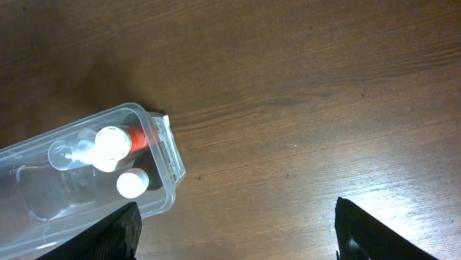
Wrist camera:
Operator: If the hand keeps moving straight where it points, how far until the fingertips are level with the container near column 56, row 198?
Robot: approx. 235 mm
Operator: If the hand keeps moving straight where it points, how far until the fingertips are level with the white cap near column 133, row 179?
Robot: approx. 136 mm
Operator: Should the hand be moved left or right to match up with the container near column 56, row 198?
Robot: left
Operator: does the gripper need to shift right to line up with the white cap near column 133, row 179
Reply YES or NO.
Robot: NO
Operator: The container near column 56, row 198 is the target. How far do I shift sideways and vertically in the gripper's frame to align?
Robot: 294 mm to the left, then 200 mm down
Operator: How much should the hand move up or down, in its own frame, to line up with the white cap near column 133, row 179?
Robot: 85 mm down
